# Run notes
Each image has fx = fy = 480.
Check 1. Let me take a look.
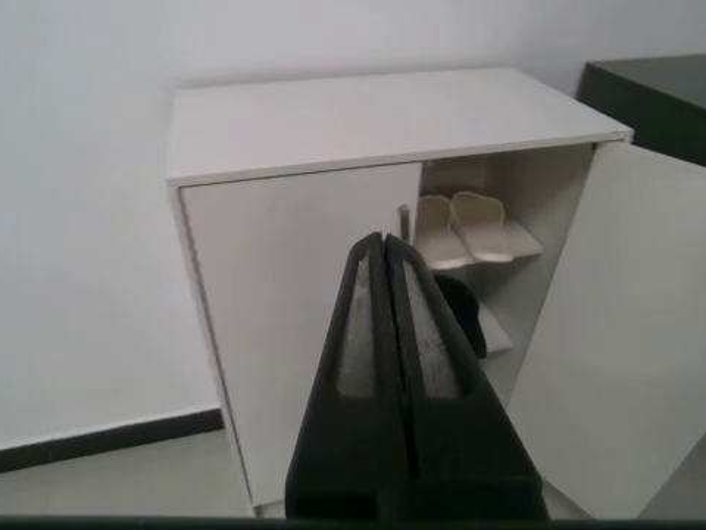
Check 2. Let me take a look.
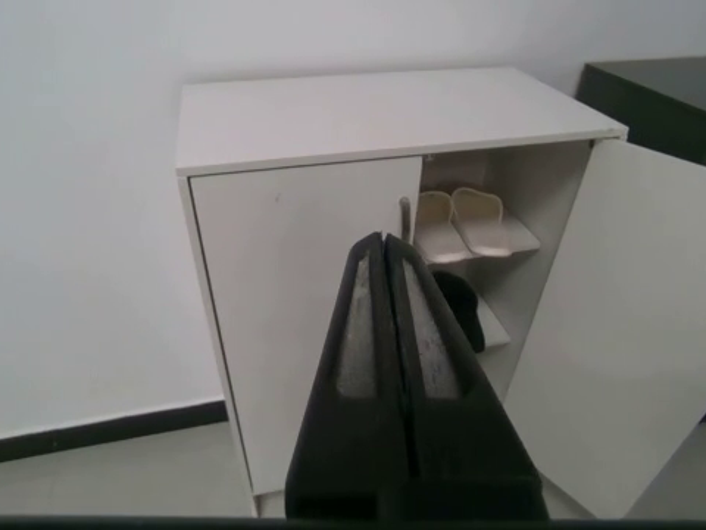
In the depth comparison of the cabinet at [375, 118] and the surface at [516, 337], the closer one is the cabinet at [375, 118].
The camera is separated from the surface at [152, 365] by 88.2 centimeters.
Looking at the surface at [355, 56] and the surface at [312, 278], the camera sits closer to the surface at [312, 278].
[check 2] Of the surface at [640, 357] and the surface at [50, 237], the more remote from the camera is the surface at [50, 237].
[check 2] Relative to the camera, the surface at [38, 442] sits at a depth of 91.1 centimeters.
